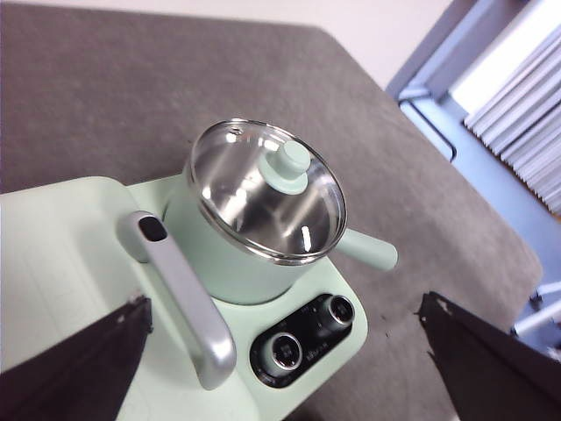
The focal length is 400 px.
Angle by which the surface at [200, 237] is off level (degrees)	86
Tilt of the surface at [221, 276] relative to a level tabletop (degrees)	87
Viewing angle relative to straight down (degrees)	47
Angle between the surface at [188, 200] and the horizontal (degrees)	90
